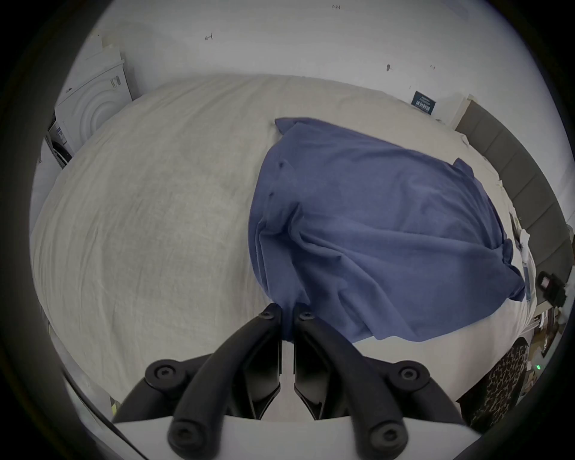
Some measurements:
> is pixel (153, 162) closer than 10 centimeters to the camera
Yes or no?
no
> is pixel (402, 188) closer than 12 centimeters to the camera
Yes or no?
no
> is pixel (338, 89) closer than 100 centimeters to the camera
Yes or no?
yes
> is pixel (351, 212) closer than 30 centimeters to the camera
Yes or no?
yes
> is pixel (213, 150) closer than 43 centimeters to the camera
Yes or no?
yes
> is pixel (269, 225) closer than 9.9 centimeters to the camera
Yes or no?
no
